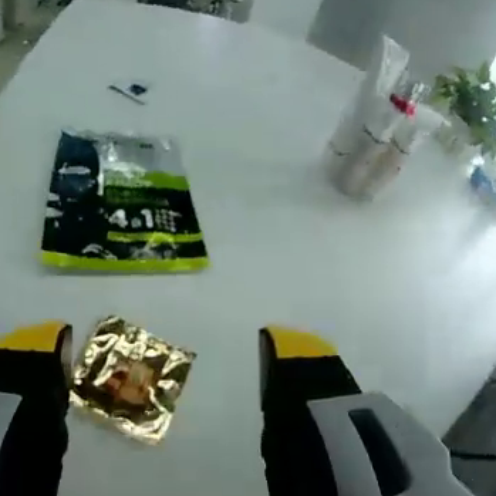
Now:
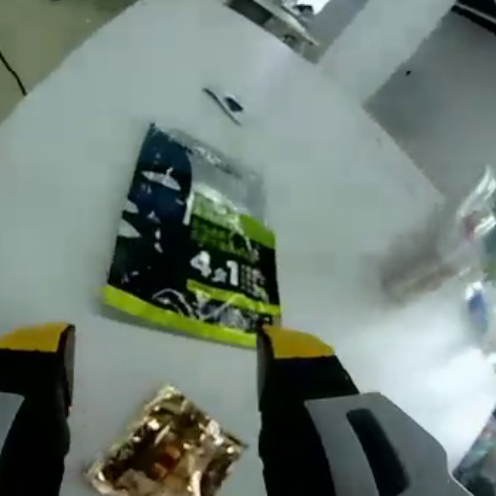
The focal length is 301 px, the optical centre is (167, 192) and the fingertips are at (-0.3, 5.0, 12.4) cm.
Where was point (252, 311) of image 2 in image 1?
[172, 243]
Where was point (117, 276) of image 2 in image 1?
[49, 244]
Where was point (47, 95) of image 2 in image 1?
out of view
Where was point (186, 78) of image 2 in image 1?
[93, 82]
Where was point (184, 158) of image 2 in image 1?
[90, 149]
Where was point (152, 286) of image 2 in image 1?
[79, 245]
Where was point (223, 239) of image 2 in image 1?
[136, 195]
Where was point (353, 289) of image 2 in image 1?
[292, 196]
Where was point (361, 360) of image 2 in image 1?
[328, 269]
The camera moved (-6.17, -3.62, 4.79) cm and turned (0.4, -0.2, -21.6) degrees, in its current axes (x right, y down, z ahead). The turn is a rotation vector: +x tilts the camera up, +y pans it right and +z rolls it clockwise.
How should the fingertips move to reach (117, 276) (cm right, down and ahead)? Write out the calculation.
In image 1: (49, 244)
Lens distortion: too large to triangulate
Estimated depth ≈ 14.2 cm
Right of the camera ≈ -2.5 cm
Down from the camera ≈ 4.1 cm
Offset = (right, down, depth) − fingertips = (-2.5, 4.1, 14.2) − (-0.3, 5.0, 12.4) = (-2.2, -0.9, 1.8) cm
Would closing now pinch that exact spot? no
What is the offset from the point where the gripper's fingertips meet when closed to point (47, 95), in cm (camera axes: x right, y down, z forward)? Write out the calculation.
In image 1: out of view, so can't triangulate
Estimated depth ≈ 20.2 cm
Right of the camera ≈ -8.9 cm
Down from the camera ≈ -7.1 cm
Offset = (right, down, depth) − fingertips = (-8.9, -7.1, 20.2) − (-0.3, 5.0, 12.4) = (-8.6, -12.1, 7.8) cm
Would closing now pinch that exact spot? no
